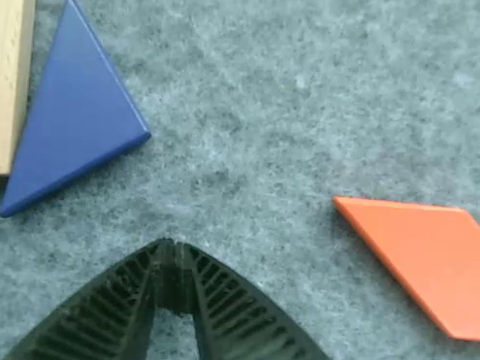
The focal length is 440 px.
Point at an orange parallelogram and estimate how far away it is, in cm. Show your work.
Pixel: (430, 262)
Edges: (401, 284), (475, 220)
Apparent size = √((475 − 401)² + (284 − 220)²) = 98 px
Physical size ≈ 2.7 cm
Depth = focal length × physical size / apparent size = 440 × 2.7 / 98 = 12.1 cm
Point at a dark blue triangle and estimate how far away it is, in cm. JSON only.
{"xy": [71, 116], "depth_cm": 12.3}
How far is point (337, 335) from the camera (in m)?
0.127
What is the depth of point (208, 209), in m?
0.130
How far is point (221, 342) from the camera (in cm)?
8.6
